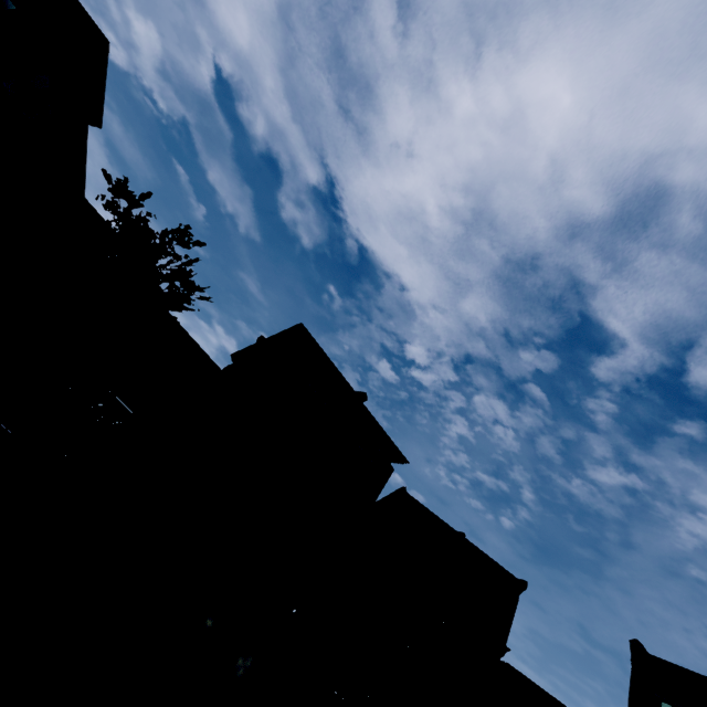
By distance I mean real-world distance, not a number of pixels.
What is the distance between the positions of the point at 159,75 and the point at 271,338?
84.8 m

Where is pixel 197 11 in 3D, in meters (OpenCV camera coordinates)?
(-32.72, -71.57, 74.00)

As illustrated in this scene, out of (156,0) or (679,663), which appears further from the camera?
(679,663)

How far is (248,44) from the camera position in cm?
7881

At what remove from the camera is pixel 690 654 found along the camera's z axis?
77.4 metres

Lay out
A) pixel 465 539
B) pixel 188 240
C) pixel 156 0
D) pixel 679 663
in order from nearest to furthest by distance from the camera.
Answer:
pixel 188 240, pixel 465 539, pixel 156 0, pixel 679 663

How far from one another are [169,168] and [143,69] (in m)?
18.4

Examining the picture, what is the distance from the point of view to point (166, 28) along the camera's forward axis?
72.8 meters

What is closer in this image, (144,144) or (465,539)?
(465,539)

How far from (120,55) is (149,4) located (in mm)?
11479

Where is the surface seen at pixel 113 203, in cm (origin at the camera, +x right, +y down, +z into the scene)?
(-647, -403, 952)

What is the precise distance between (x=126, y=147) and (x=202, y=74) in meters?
23.2

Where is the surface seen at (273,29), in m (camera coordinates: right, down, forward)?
(-17.98, -72.80, 79.38)

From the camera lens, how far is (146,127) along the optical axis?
75500mm

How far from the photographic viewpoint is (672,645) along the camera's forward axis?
7856 cm

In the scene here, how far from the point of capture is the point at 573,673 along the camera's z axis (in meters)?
78.9

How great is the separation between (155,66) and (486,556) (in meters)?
102

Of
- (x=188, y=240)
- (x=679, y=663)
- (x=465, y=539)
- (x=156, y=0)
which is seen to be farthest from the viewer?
(x=679, y=663)

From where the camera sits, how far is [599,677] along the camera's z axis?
3073 inches

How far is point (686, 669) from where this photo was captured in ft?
67.5

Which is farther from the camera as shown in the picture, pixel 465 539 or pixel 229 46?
pixel 229 46

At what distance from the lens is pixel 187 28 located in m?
74.1

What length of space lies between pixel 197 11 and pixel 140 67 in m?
17.0
